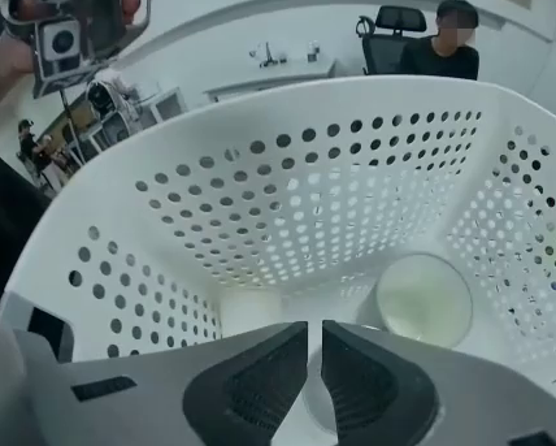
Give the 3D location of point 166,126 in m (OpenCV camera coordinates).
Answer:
(-0.064, -0.053, 0.100)

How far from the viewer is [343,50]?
160.7 cm

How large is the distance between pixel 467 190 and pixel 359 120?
0.176 meters

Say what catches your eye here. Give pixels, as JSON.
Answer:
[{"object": "basket", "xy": [321, 195]}, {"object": "cup", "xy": [424, 298]}]

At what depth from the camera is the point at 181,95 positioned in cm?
247.6

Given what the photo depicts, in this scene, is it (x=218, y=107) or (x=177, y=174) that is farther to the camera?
(x=177, y=174)

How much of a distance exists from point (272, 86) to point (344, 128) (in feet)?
4.864

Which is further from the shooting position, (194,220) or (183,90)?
(183,90)

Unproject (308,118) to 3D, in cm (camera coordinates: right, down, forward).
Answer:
(1.7, -6.3, 11.0)

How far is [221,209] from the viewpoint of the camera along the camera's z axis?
14.6cm

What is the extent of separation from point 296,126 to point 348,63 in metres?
2.405

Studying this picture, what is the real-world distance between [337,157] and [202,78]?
298.5 centimetres

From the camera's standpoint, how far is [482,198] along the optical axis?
0.149 meters

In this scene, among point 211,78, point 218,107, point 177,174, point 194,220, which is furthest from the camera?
point 211,78

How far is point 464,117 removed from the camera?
111 millimetres

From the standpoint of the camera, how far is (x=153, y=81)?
7.638 ft

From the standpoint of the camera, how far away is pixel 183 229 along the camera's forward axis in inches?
5.95

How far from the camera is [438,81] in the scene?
0.305 feet
